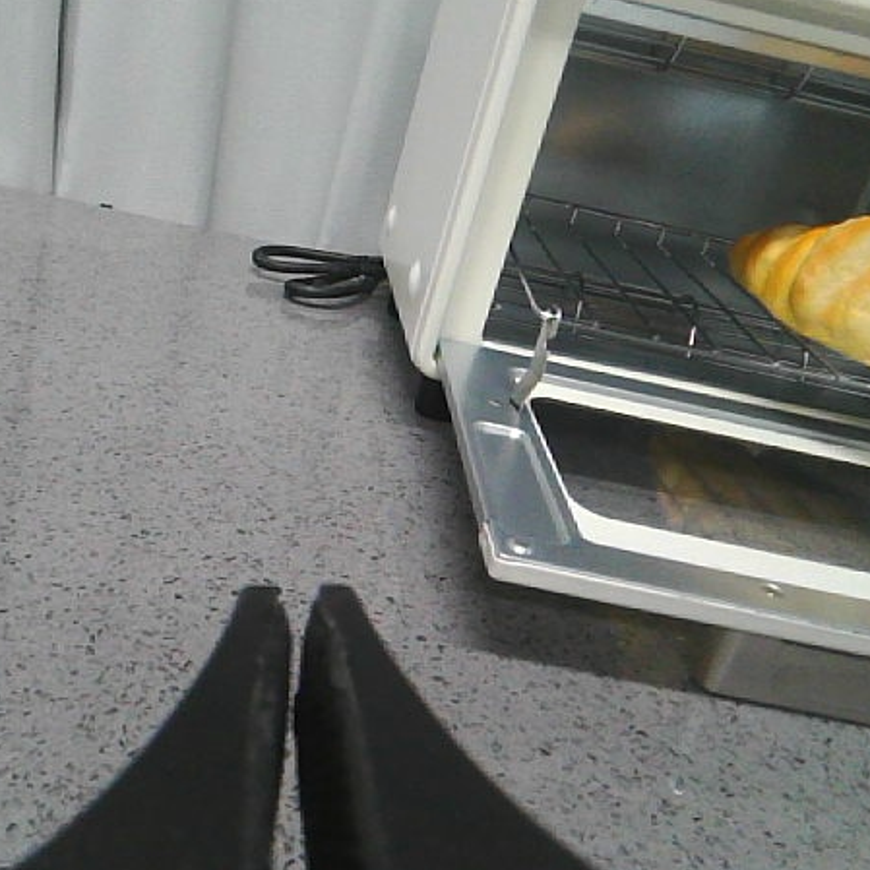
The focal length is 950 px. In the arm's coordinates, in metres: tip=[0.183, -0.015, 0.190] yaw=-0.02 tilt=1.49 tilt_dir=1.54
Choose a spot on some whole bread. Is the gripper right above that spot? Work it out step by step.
Whole bread: pixel (839, 281)
Going straight down, the gripper lands: below the picture
Offset right in the picture ~ 0.218 m
Offset up in the picture ~ 0.265 m
Picture right, in the arm's axes = (cos(yaw), sin(yaw)) = (cos(-0.02), sin(-0.02)) = (1.000, -0.020)
Picture up, in the arm's axes = (-sin(yaw), cos(yaw)) = (0.020, 1.000)
Move = offset right * picture right + offset up * picture up = 0.218 * (1.000, -0.020) + 0.265 * (0.020, 1.000) = (0.223, 0.261) m
New position = tip + move = (0.183, -0.015) + (0.223, 0.261) = (0.406, 0.246) m
Length of the move = sqrt(0.223**2 + 0.261**2) = 0.343 m
Lined up (within 0.02 m)? 0.343 >= 0.02, so no
